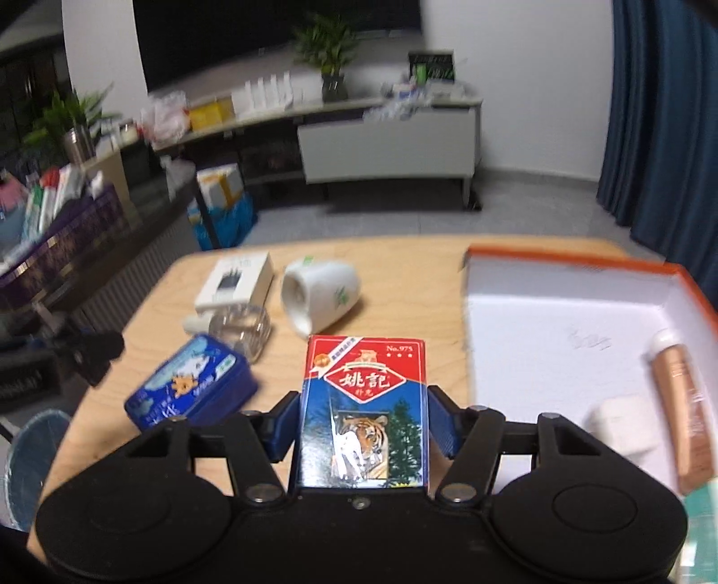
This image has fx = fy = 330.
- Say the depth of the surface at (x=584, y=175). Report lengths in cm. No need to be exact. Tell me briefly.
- In camera coordinates, the surface at (x=584, y=175) has a depth of 136 cm.
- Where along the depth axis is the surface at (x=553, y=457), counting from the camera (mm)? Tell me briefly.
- From the viewpoint of this photo, the surface at (x=553, y=457) is 64 mm away.
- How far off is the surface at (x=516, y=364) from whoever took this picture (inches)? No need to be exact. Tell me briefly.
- The distance between the lens and the surface at (x=516, y=364) is 9 in.
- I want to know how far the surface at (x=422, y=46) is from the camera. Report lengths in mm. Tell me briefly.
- The camera sees the surface at (x=422, y=46) at a depth of 1096 mm.
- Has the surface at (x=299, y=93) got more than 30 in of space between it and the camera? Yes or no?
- yes
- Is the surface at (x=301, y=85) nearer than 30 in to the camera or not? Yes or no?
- no
